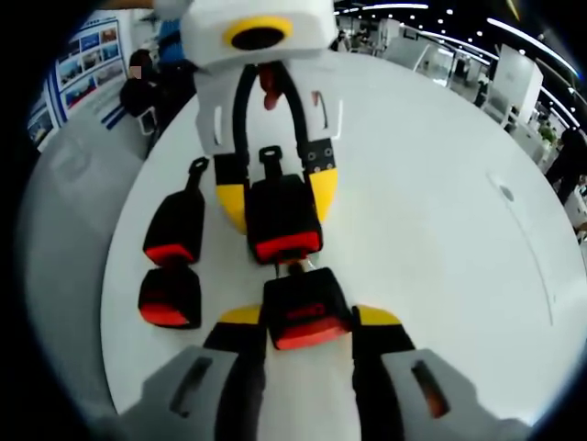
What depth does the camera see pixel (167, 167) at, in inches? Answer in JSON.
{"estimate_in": 9.3}
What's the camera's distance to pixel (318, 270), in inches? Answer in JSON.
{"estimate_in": 4.9}
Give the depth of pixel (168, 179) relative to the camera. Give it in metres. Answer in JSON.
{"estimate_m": 0.219}
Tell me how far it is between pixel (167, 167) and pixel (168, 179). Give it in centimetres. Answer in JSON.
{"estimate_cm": 3.7}
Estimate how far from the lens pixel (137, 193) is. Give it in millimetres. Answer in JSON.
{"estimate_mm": 212}
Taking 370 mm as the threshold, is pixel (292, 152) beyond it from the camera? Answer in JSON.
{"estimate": false}
